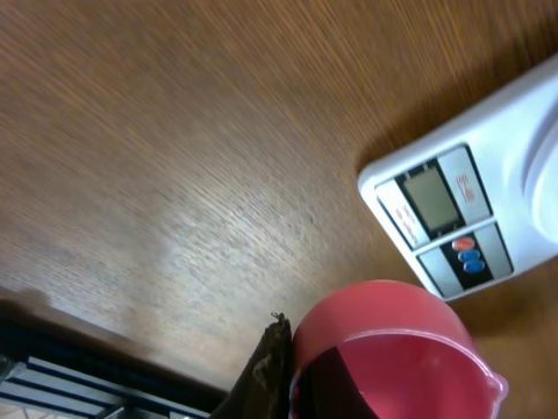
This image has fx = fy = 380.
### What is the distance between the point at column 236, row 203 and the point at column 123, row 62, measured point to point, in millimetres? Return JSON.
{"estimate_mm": 91}

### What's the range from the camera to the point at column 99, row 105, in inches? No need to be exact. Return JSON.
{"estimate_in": 7}

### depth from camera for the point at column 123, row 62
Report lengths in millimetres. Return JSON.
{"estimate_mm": 166}

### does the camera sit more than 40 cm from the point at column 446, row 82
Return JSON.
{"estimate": false}

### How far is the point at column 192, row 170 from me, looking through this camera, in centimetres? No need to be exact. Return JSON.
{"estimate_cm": 20}

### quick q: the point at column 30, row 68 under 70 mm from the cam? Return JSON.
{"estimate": false}

